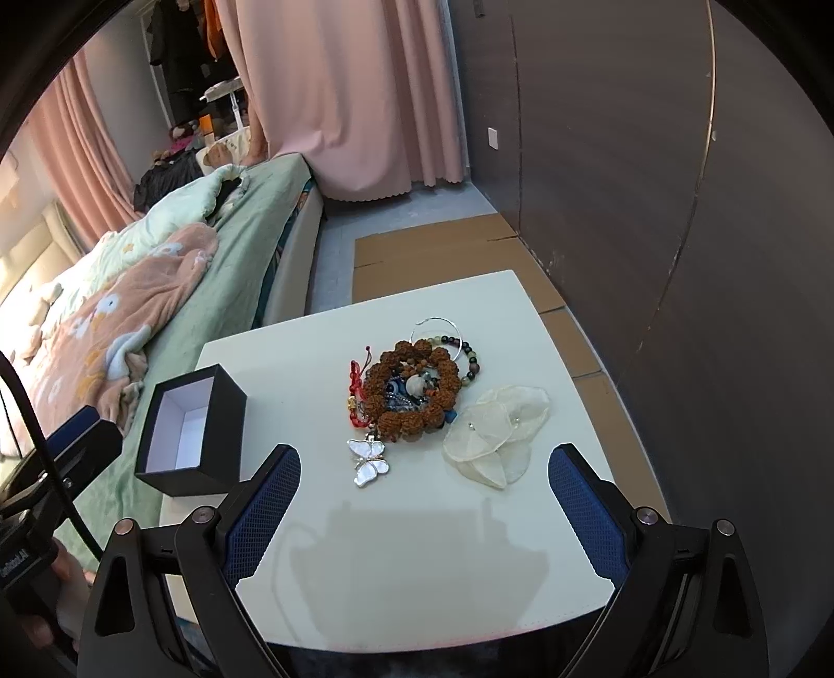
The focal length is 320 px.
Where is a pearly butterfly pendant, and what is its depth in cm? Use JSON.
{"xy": [369, 450], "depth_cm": 25.0}
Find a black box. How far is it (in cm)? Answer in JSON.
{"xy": [192, 434], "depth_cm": 28.6}
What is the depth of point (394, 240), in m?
1.28
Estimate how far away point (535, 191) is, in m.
0.89
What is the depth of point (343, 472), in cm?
24.8
